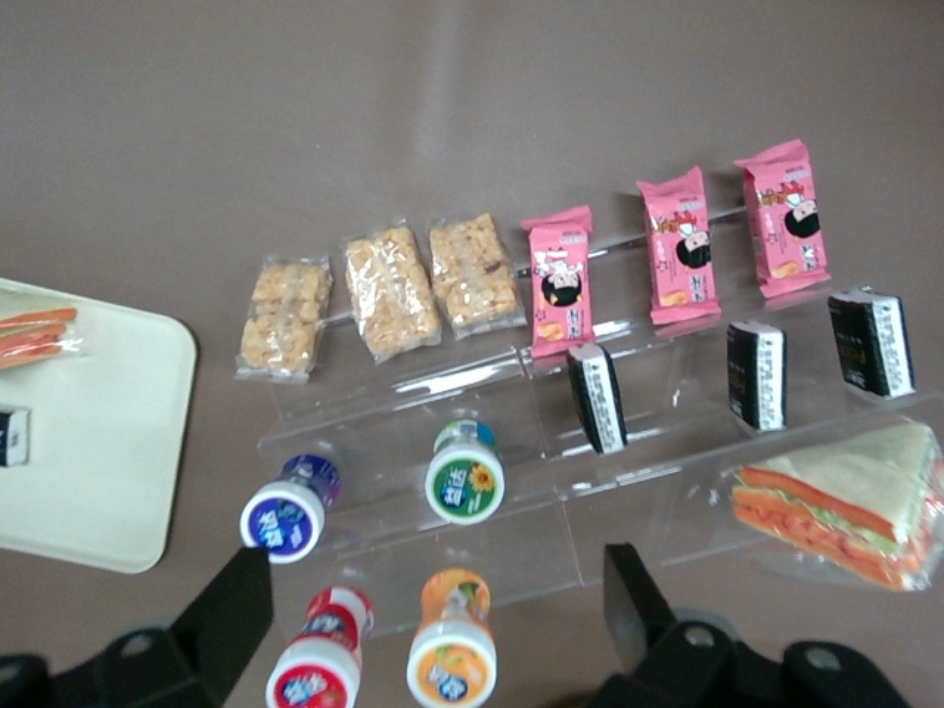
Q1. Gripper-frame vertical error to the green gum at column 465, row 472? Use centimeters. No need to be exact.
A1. down 6 centimeters

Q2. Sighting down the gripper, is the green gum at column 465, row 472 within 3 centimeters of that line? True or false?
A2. false

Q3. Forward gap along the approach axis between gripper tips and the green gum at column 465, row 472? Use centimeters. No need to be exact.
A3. 24 centimeters

